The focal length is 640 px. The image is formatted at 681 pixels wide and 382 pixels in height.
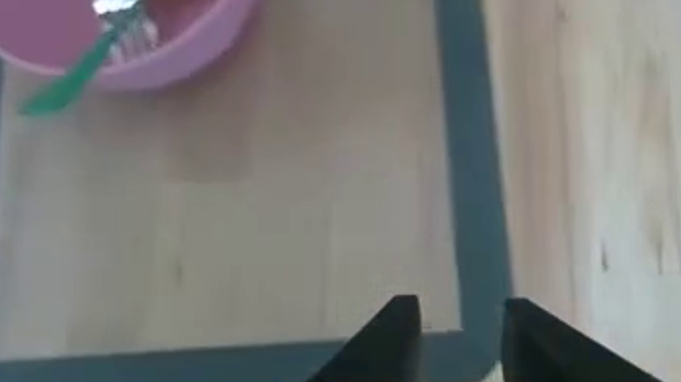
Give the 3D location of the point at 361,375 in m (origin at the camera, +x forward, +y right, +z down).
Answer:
(0.074, 0.003, 0.021)

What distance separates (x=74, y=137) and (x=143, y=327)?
0.362 ft

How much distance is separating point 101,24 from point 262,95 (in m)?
0.094

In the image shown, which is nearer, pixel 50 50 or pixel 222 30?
pixel 222 30

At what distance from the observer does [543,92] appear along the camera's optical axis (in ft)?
1.056

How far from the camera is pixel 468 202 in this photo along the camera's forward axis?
1.031 ft

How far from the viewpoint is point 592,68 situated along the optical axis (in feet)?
1.052

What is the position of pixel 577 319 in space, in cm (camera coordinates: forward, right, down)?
(29.2, 11.2, 6.1)

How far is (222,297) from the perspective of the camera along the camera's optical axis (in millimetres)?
322

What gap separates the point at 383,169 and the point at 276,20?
0.338 feet

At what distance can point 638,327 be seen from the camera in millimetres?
286

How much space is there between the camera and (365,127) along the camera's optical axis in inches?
13.09

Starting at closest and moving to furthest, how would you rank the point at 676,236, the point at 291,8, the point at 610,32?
the point at 676,236 → the point at 610,32 → the point at 291,8

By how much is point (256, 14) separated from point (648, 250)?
0.782 ft

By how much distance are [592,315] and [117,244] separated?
0.785 feet

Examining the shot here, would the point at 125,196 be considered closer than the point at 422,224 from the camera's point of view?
No

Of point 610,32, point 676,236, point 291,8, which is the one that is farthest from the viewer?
point 291,8

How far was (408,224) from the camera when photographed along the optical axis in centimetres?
31.7

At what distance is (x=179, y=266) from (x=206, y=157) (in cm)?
5.8

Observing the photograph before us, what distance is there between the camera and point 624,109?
31.3cm

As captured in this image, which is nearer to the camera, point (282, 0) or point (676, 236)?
point (676, 236)

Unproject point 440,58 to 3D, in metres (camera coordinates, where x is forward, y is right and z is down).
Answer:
(0.335, 0.053, -0.069)

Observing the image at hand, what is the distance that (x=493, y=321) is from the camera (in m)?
0.298
